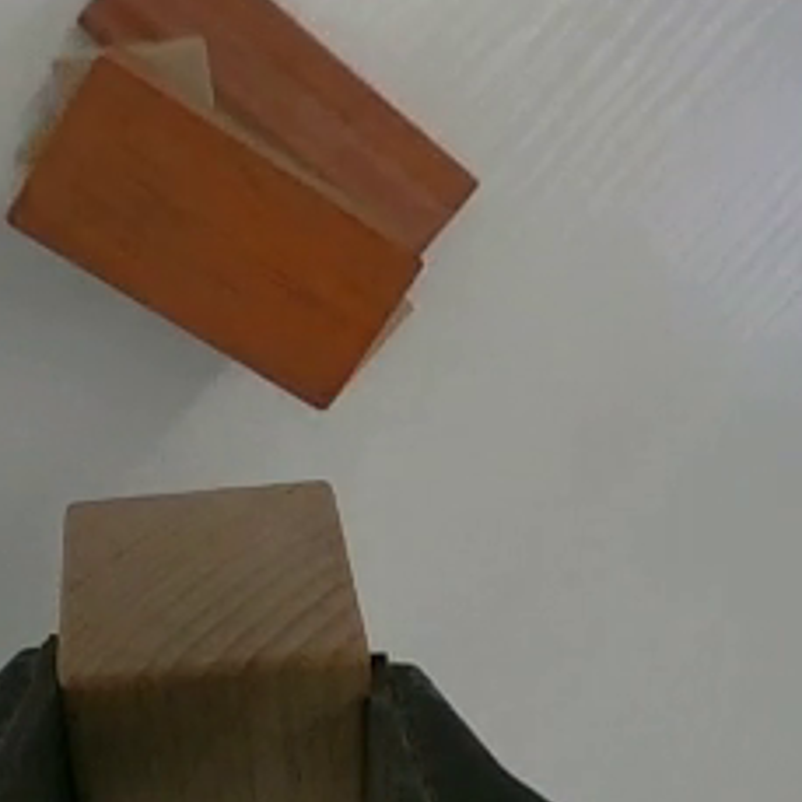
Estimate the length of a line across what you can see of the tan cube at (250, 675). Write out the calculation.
True size ~ 2.9 cm
Endpoints: (64, 694), (367, 664)
Apparent size = sqrt((367 - 64)**2 + (694 - 664)**2) = 304 px
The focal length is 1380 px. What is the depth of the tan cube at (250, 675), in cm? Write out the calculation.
Depth = focal length * true size / apparent size = 1380 * 2.9 / 304 = 13.2 cm
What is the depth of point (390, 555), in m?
0.347
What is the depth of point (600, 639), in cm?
35.8
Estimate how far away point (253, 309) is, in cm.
21.8
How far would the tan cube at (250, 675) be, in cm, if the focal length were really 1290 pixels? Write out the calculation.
Depth = focal length * true size / apparent size = 1290 * 2.9 / 304 = 12.3 cm
